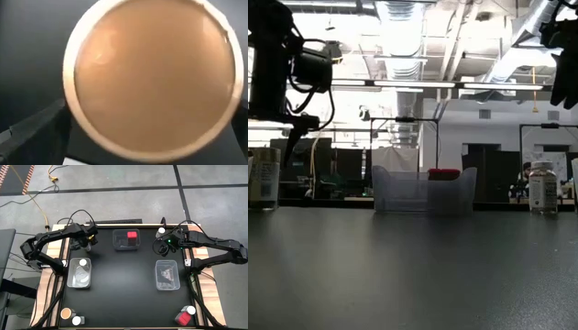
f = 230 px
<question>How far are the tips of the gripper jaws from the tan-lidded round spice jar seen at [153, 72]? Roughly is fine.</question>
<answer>3 cm</answer>
